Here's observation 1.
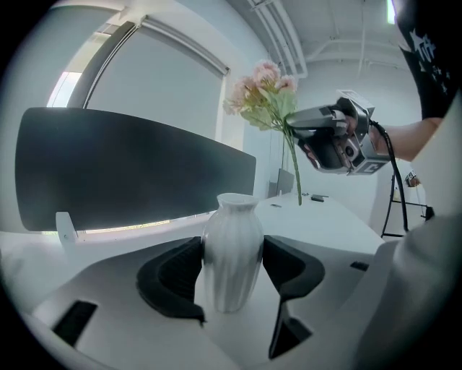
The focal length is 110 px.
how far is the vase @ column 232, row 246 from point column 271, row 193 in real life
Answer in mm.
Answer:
about 1104 mm
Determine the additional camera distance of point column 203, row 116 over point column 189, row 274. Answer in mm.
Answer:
about 513 mm
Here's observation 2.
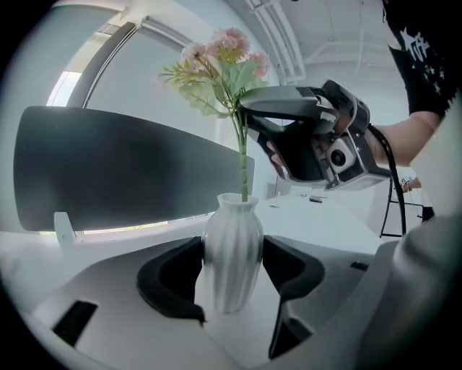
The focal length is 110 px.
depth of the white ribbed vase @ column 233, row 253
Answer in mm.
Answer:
about 66 mm
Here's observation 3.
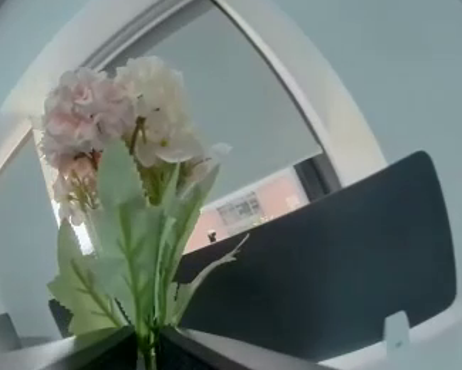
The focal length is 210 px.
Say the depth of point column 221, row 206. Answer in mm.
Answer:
about 630 mm
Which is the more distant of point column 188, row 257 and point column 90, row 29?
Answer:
point column 90, row 29
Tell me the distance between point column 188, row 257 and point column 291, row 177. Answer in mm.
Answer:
about 427 mm
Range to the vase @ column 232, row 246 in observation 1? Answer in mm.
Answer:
about 68 mm
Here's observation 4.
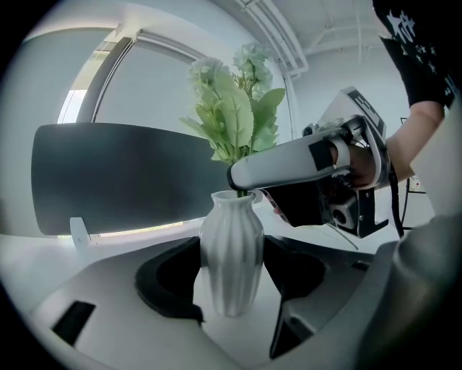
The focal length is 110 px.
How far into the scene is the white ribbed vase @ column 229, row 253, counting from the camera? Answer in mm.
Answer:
about 66 mm
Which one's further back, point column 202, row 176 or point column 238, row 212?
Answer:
point column 202, row 176
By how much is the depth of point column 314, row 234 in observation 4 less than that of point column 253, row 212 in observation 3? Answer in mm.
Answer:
413 mm
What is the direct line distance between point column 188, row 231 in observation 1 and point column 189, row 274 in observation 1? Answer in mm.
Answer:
about 204 mm
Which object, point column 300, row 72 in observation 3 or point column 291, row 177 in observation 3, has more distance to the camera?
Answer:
point column 291, row 177 in observation 3
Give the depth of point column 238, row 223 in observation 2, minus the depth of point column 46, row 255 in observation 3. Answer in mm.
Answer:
-503 mm
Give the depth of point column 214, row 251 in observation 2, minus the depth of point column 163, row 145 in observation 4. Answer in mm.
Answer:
-153 mm
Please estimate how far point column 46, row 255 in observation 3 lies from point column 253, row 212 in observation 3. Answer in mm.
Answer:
about 773 mm
